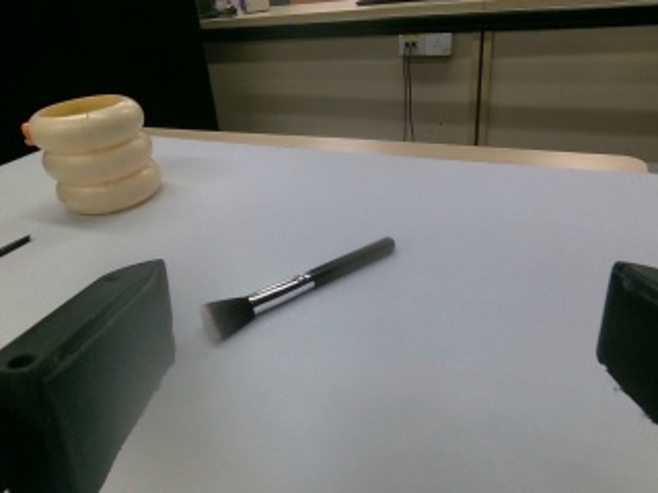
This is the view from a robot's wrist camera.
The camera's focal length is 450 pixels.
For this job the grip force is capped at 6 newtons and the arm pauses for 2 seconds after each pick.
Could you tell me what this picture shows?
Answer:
A makeup-style brush lies on a table between two gripper fingers, with a stack of puffy rings behind it to the left.
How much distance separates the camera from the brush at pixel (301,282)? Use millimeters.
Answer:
302mm
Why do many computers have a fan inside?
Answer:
The fan moves air through the computer to keep its parts from overheating.
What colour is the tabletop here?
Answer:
White, with a slight bluish tint
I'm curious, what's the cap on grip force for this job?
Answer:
The grip force is capped at 6 newtons.
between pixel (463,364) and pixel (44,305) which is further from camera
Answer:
Pixel (44,305)
